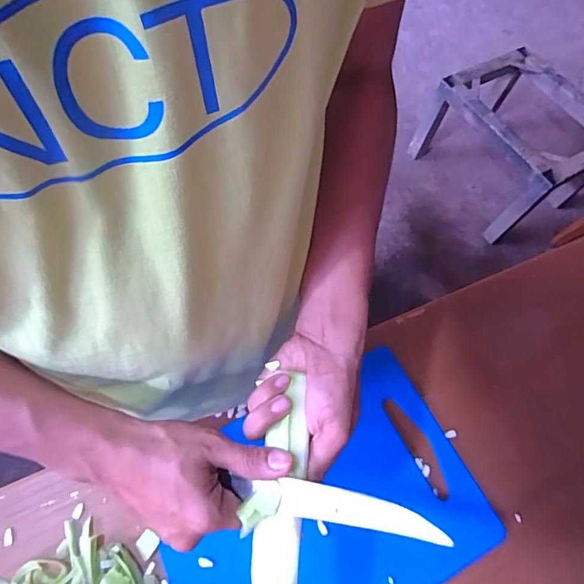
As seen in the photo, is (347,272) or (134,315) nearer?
(134,315)

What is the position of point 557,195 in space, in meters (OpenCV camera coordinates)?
(0.980, -0.368, 1.698)

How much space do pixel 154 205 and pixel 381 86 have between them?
22.6 centimetres

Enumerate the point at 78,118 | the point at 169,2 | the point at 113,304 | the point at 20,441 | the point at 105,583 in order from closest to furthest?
the point at 169,2 < the point at 78,118 < the point at 113,304 < the point at 20,441 < the point at 105,583

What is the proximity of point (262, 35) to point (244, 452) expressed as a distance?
0.272 m

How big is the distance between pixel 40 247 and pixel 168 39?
0.124 meters

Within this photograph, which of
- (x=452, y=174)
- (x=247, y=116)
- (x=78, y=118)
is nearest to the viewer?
(x=78, y=118)

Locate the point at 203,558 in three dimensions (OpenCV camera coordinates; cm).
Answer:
(-9.4, 27.5, 47.5)

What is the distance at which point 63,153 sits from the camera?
0.182m

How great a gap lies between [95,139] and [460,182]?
5.768ft

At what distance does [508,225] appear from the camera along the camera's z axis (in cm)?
152.7

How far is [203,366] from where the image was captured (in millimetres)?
354

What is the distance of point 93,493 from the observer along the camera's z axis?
0.490 metres

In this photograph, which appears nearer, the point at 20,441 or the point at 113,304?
the point at 113,304

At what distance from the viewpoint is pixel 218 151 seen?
0.210m

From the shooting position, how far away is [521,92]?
210.8cm

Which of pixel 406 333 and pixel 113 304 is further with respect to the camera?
pixel 406 333

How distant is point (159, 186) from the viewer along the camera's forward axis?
0.686 feet

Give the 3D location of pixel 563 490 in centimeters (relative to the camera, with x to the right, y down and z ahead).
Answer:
(31.1, 22.6, 55.1)

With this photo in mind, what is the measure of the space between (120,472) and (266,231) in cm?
20.1

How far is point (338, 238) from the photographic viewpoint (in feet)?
1.198

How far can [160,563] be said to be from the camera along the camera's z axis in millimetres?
467

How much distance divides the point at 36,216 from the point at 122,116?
0.213ft
